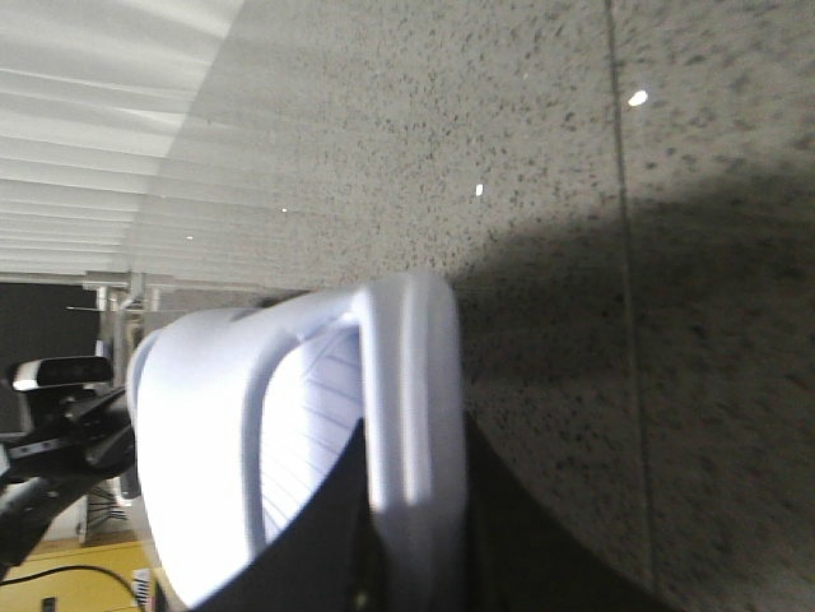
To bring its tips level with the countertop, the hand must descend 0.079 m.
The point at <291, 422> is 0.063 m above the countertop.
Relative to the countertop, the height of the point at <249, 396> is 0.103 m.
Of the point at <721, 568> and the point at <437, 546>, the point at <721, 568> is lower.
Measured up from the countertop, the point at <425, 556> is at 0.098 m.
